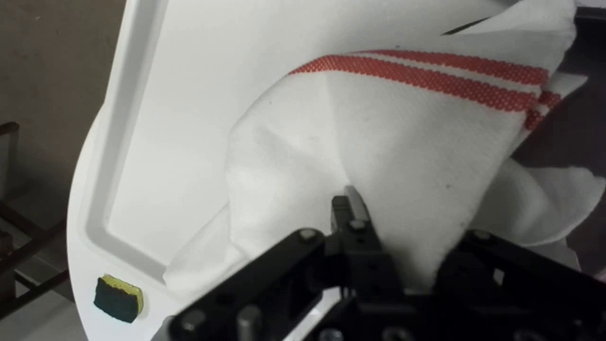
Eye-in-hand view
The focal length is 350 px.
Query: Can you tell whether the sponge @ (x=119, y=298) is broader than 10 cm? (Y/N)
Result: N
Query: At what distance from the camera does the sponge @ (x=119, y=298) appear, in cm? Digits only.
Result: 47
